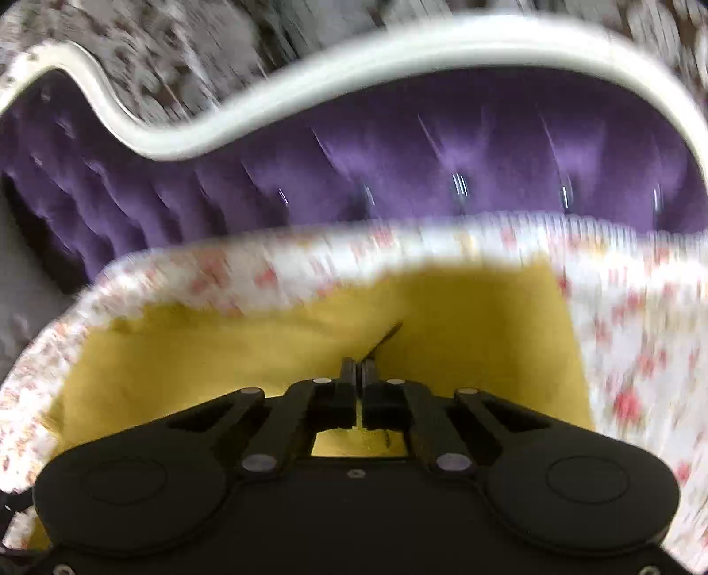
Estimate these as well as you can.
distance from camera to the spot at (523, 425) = 6.9 centimeters
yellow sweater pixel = (465, 327)
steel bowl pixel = Can't see any steel bowl
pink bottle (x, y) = Pink bottle not found
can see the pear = NO
